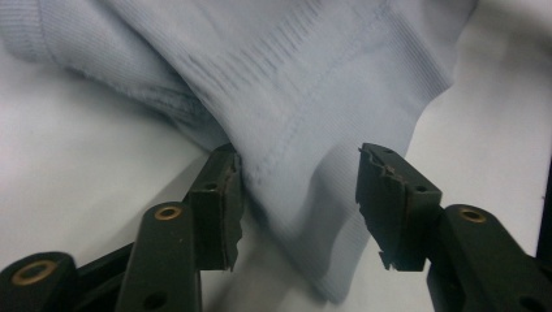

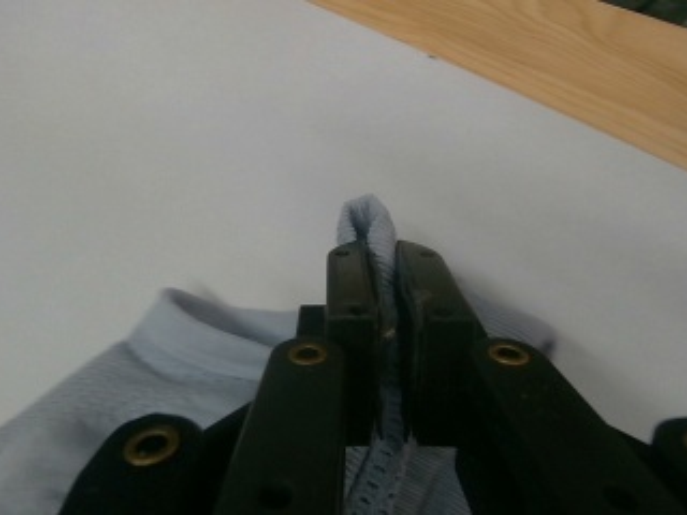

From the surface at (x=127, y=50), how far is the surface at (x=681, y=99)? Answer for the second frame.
approx. 276 millimetres

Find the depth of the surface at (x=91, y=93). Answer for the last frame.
approx. 241 millimetres

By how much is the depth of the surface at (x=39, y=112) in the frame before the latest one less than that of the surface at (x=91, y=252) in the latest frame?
85 millimetres

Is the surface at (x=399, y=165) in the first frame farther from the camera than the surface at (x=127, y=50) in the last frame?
no

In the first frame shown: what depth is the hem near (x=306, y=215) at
approx. 102 millimetres

